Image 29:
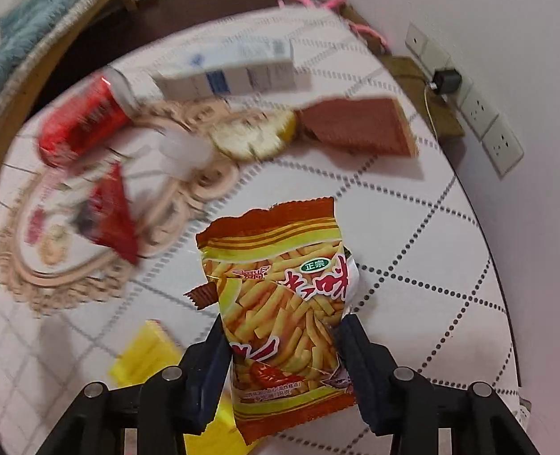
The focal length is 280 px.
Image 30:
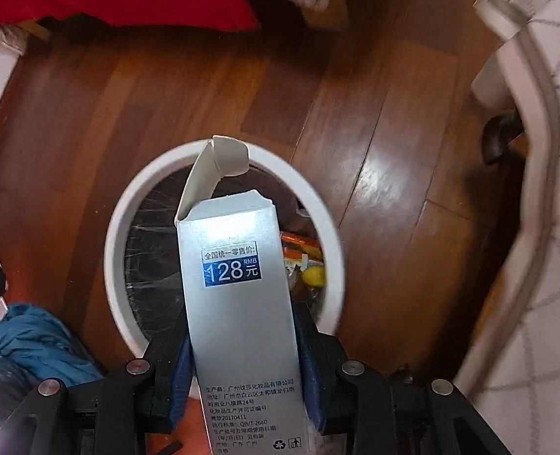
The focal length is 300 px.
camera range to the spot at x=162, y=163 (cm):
27.2
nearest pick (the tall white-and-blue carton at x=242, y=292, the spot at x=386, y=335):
tall white-and-blue carton at x=242, y=292
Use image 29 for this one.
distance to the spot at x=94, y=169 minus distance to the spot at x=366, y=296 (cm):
6.6
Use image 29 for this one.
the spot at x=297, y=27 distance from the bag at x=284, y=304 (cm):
31.9
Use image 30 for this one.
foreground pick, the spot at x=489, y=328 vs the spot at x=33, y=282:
spot at x=489, y=328
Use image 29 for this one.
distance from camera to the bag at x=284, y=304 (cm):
10.4
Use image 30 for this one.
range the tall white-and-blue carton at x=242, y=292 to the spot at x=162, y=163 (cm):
21.3
